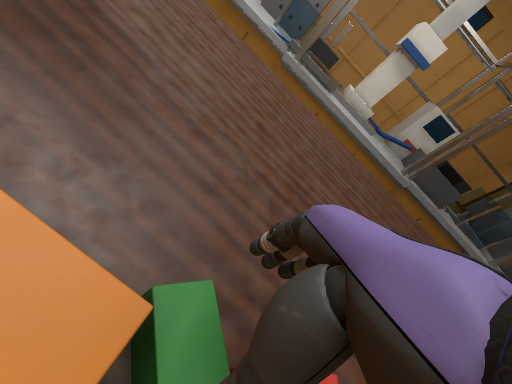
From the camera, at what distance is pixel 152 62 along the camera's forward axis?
0.50m

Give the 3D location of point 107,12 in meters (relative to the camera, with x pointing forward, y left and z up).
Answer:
(0.496, 0.315, 0.380)

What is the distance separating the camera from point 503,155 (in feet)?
17.11

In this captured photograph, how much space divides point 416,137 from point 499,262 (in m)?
1.36

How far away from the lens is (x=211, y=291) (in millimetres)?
227

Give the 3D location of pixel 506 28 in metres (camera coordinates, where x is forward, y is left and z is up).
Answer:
(4.252, -4.549, 2.969)

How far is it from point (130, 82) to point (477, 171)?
7476 mm

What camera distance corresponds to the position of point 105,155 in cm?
30.5

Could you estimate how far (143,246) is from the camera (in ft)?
0.89

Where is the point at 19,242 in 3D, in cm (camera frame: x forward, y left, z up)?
(12.4, 12.6, -2.7)

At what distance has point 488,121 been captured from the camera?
1.58 meters

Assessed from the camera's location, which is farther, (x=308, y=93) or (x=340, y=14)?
(x=340, y=14)

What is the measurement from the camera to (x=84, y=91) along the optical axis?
341mm

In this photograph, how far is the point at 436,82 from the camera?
4936 mm

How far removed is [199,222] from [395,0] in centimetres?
624.2

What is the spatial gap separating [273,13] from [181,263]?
2.72m

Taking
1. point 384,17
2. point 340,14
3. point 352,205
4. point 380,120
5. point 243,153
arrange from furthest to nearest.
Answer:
point 380,120 → point 384,17 → point 340,14 → point 352,205 → point 243,153

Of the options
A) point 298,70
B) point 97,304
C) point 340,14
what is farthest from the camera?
point 340,14

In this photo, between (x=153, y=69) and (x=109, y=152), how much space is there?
0.27m

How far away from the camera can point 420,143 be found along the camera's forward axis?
2.27 metres

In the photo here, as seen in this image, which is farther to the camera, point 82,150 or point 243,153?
point 243,153

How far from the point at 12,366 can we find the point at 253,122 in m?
0.62
